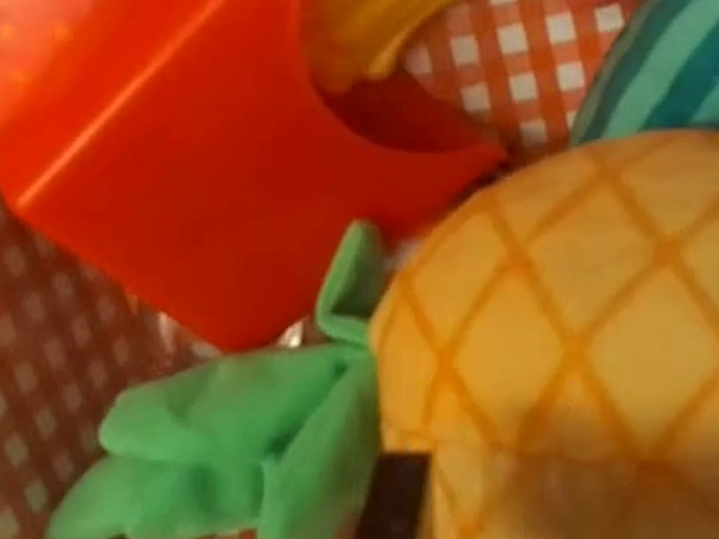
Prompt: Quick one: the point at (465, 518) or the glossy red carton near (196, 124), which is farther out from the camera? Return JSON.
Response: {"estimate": "glossy red carton near (196, 124)"}

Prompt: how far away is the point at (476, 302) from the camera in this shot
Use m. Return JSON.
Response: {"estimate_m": 0.180}

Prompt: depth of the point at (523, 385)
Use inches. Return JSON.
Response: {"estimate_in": 6.7}

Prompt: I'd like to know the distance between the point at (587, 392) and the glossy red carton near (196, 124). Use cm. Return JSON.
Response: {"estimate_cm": 8.1}

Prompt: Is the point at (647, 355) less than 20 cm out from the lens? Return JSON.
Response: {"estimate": true}

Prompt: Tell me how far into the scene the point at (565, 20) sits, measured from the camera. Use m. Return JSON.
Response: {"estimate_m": 0.257}

